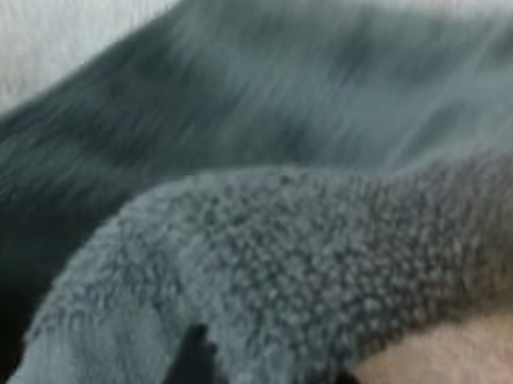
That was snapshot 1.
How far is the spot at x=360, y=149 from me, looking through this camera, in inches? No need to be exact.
11 inches
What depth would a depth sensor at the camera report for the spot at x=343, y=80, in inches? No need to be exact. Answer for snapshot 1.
11 inches
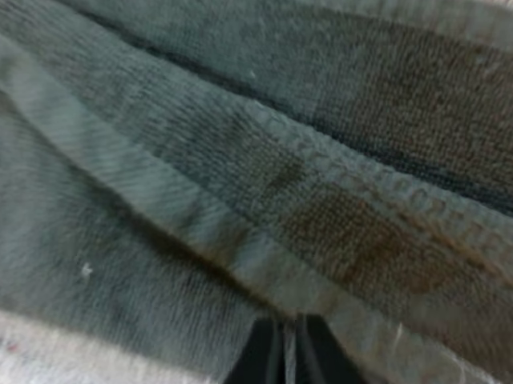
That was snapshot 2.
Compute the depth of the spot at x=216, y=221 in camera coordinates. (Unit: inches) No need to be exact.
7 inches
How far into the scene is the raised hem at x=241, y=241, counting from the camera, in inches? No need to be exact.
7 inches
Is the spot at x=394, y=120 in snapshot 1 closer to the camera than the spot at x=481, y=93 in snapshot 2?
Nope
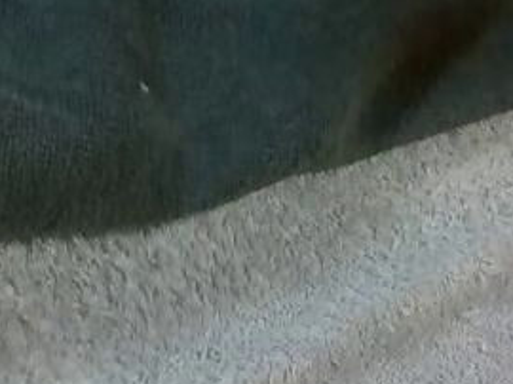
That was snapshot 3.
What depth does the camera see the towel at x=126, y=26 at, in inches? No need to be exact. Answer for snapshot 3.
13 inches
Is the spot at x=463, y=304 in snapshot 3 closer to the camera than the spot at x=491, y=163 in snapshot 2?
Nope
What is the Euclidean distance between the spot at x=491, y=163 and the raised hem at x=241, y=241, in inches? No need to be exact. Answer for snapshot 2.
3 inches
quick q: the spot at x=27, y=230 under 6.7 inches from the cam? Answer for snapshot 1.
Nope
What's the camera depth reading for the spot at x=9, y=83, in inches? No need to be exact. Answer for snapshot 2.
7 inches
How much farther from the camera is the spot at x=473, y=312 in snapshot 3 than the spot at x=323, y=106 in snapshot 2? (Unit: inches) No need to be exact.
8 inches
